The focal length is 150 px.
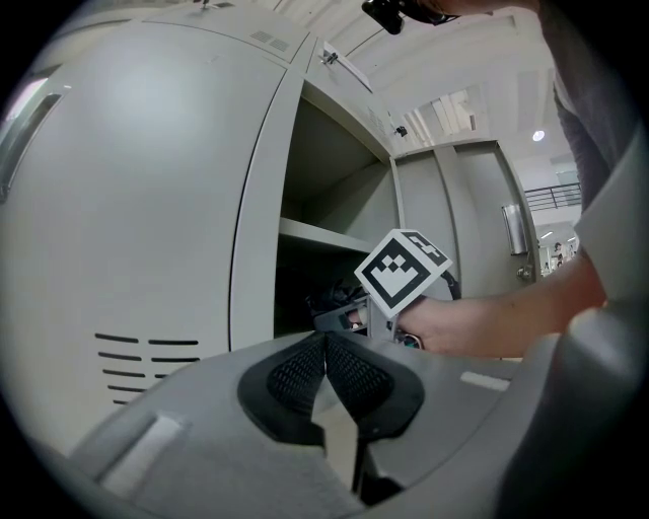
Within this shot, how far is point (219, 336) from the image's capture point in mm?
75

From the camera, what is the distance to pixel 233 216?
0.088m

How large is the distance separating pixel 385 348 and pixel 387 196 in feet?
1.088

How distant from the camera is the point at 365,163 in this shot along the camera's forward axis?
353mm

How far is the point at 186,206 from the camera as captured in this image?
0.226ft

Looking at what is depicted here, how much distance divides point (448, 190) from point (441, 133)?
1.005 meters

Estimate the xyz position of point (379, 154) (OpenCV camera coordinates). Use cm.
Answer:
(12.4, -23.3, 29.8)

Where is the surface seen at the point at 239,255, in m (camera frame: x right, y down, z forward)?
(-0.054, -0.001, 0.089)

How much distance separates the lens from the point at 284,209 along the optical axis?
1.846ft

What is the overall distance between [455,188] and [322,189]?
38.8cm

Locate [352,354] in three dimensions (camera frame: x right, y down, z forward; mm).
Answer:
(15, 55, 77)

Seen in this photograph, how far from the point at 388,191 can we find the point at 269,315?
0.349 m

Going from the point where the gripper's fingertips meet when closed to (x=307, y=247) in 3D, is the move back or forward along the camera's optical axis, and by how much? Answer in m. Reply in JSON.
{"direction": "forward", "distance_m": 0.155}

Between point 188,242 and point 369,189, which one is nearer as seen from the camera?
point 188,242

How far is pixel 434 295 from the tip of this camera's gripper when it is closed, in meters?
0.233

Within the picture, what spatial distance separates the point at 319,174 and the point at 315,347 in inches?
17.20

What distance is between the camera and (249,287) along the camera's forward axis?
0.092 metres

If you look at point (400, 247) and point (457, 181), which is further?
point (457, 181)

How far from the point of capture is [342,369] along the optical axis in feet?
0.278

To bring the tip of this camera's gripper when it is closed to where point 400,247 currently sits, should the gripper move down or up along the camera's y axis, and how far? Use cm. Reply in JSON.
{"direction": "up", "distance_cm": 6.2}

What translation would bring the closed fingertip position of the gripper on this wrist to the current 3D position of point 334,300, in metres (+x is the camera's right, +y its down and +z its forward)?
(0.006, 0.011, 0.111)

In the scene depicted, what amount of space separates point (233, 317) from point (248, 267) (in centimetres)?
3.3

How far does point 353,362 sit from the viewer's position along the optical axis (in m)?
0.076

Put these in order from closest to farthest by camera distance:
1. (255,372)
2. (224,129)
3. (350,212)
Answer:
(255,372)
(224,129)
(350,212)

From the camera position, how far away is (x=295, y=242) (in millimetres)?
222

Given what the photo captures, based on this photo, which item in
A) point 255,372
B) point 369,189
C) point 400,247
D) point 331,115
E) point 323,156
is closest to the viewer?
point 255,372
